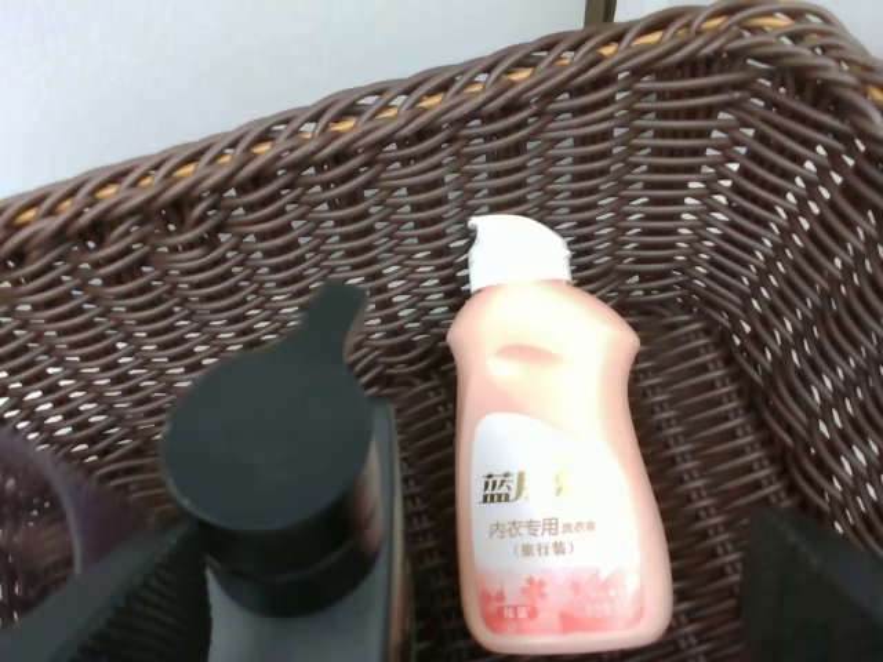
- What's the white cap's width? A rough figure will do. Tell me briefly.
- Somewhere near 3 cm.
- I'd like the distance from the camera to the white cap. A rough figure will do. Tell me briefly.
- Looks like 23 cm.
